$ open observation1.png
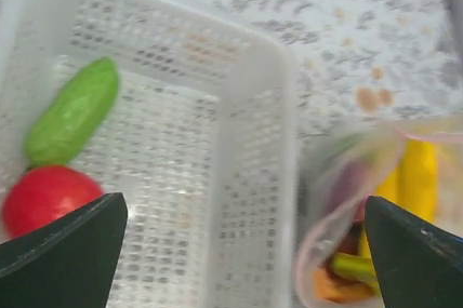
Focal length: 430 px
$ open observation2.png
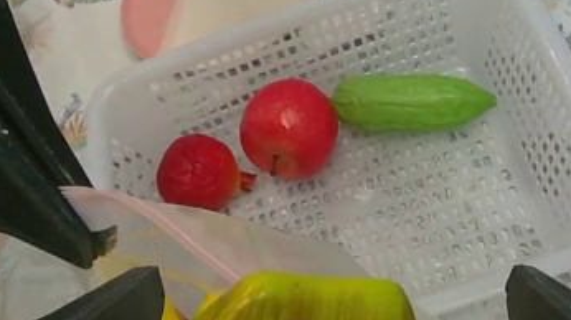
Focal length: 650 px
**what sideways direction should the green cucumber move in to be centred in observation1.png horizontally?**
right

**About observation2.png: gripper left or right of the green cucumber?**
left

